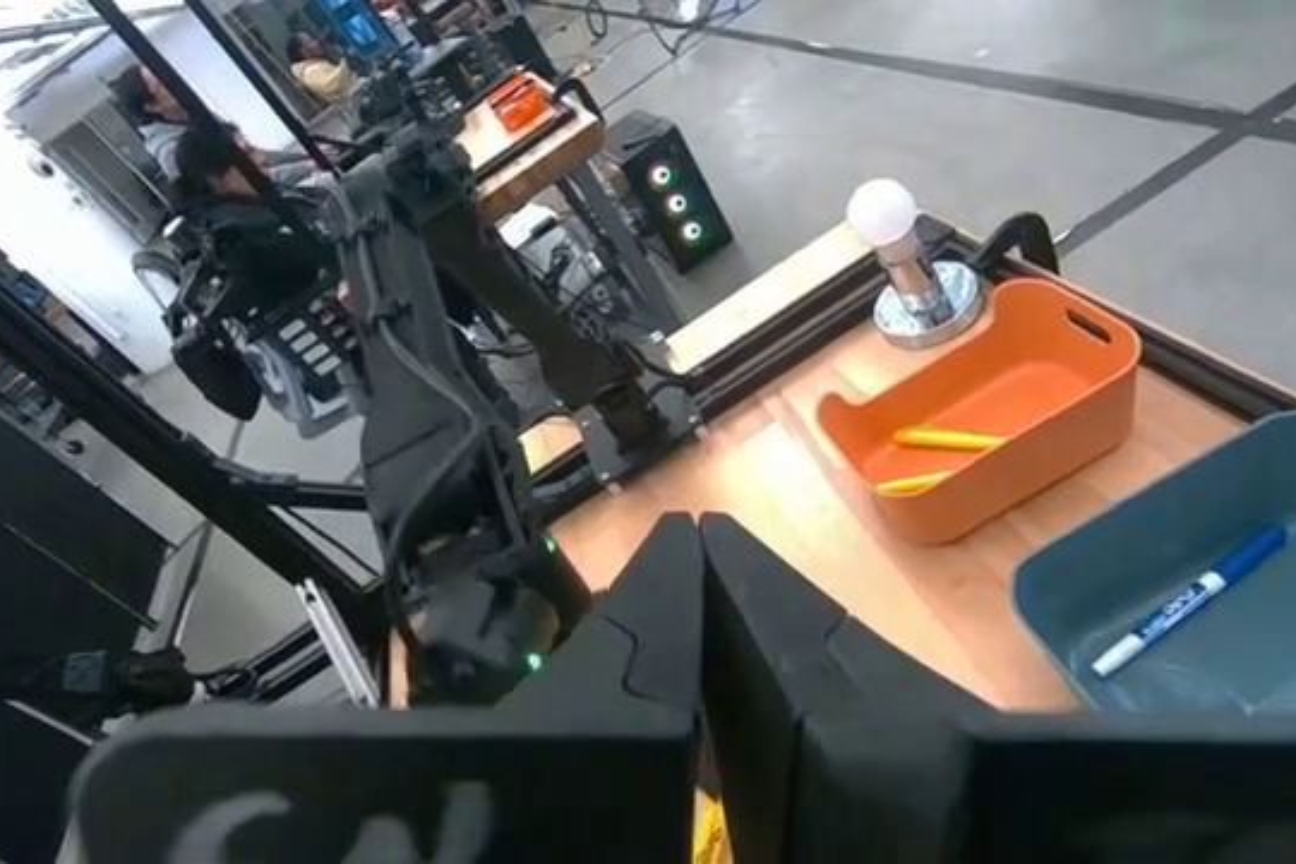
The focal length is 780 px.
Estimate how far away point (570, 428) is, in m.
0.922
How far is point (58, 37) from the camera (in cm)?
428.5
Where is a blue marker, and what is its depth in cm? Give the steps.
Pixel: (1266, 541)
Endpoints: (1096, 673), (1282, 530)
Span in the image = sqrt((1282 - 1096)**2 + (673 - 530)**2) = 235 px
Real span ~ 13.6 cm
Depth = focal length * real span / span in the image = 780 * 13.6 / 235 = 45.1 cm
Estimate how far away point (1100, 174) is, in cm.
216.0
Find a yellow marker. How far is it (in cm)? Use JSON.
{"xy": [920, 435], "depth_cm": 63.6}
